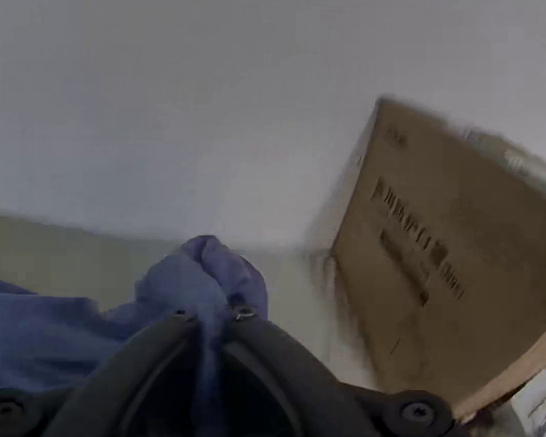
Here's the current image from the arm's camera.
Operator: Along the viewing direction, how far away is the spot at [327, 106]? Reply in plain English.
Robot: The camera is separated from the spot at [327, 106] by 62.8 centimeters.
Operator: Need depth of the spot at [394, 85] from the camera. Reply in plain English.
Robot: The camera sees the spot at [394, 85] at a depth of 61.7 centimeters.
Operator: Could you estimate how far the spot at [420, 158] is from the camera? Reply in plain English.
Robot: The depth at the spot at [420, 158] is 53.3 centimeters.
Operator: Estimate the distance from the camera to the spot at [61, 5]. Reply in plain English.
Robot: The spot at [61, 5] has a depth from the camera of 38.6 centimeters.
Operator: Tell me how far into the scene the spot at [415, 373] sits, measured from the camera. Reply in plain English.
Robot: The spot at [415, 373] is at a depth of 46.5 centimeters.
